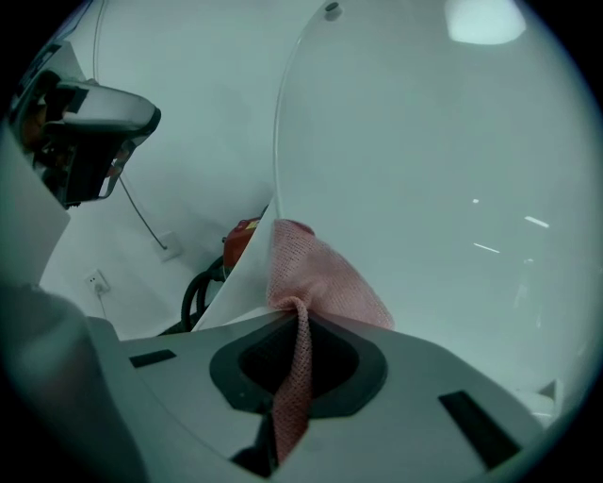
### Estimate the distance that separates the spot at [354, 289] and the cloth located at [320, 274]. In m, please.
Roughly 0.032 m in a straight line.

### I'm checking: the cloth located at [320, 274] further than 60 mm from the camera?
Yes

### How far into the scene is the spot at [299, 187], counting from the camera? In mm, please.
Somewhere near 116 mm.

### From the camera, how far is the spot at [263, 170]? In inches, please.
The spot at [263, 170] sits about 25.0 in away.

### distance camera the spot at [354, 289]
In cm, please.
11.4 cm or so.

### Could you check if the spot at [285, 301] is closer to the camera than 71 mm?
No

